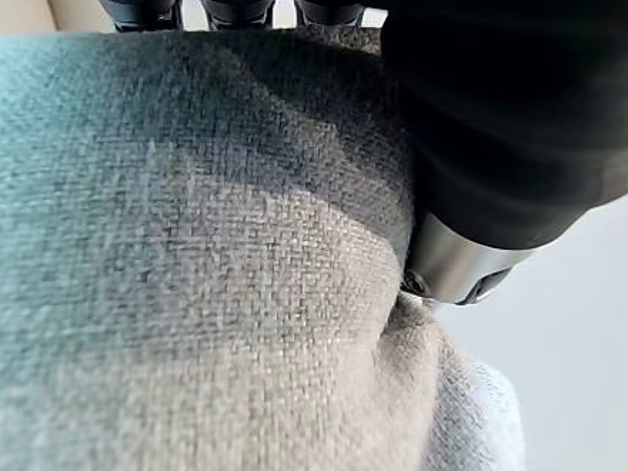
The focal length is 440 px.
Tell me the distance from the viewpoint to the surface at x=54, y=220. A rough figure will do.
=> 7 centimetres
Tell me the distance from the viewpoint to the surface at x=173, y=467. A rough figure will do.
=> 7 centimetres
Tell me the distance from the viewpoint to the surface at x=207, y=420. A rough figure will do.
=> 7 centimetres
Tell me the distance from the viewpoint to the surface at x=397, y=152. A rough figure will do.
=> 7 centimetres
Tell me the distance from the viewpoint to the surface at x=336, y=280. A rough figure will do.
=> 7 centimetres
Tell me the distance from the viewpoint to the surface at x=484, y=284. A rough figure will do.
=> 9 centimetres
